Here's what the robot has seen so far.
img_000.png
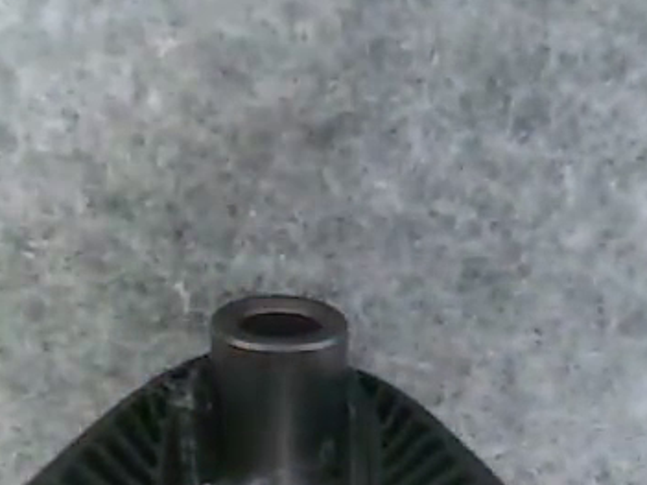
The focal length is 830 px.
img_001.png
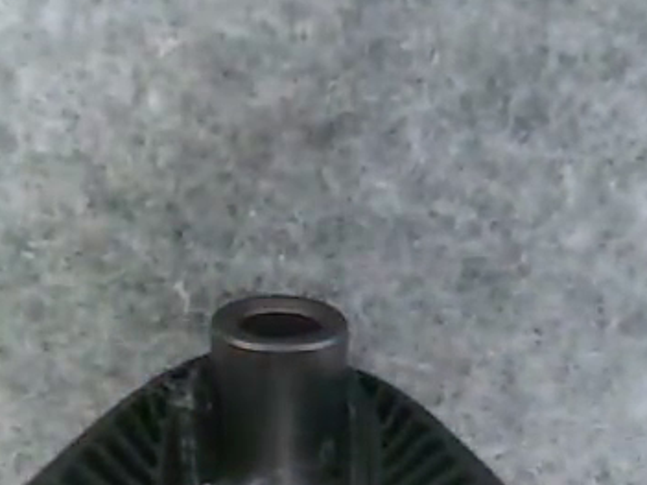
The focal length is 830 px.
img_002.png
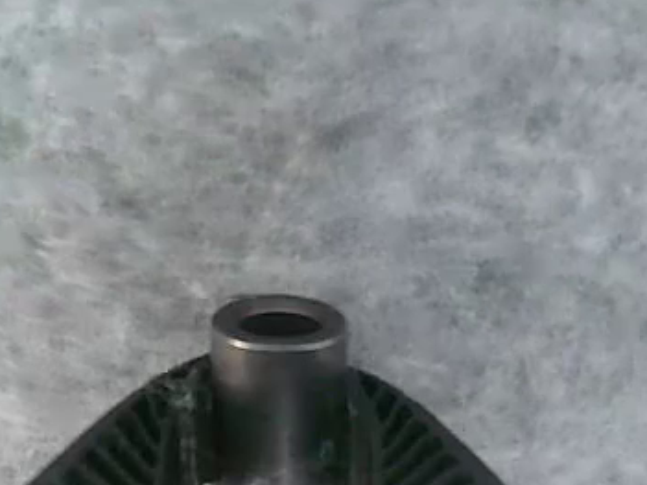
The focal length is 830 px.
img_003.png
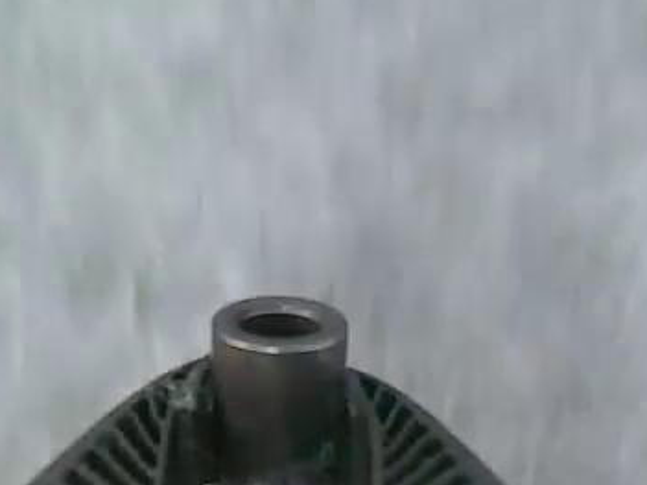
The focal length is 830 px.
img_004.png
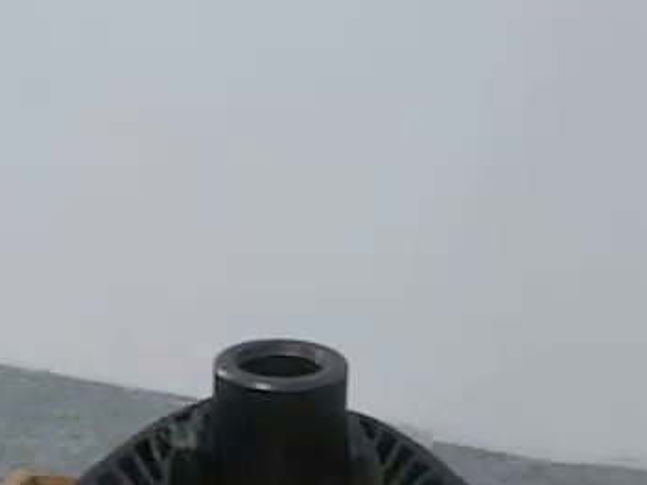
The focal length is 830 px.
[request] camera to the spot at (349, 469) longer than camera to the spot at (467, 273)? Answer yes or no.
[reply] No
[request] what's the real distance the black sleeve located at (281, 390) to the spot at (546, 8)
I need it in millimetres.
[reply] 312
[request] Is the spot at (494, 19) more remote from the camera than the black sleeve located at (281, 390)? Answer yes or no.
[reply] Yes
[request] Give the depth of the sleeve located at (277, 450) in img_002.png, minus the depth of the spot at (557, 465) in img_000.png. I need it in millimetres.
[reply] -21
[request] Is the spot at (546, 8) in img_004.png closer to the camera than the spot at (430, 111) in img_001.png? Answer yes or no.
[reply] No
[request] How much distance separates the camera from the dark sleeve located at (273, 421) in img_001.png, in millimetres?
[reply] 110
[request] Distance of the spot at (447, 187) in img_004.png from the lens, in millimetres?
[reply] 402
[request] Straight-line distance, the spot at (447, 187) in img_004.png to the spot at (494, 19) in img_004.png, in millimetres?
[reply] 80
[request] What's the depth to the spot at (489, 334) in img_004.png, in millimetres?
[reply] 416
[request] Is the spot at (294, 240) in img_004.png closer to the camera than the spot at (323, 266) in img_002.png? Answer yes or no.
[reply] No
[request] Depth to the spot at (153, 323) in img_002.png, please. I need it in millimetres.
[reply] 128
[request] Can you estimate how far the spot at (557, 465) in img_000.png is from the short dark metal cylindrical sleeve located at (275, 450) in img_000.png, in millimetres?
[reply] 49
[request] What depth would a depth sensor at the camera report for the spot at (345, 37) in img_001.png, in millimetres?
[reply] 119
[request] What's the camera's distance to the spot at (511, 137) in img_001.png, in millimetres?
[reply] 122
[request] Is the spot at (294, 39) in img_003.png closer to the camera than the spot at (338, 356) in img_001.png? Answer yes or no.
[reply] No
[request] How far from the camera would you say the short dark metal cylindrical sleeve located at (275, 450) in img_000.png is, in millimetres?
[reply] 111
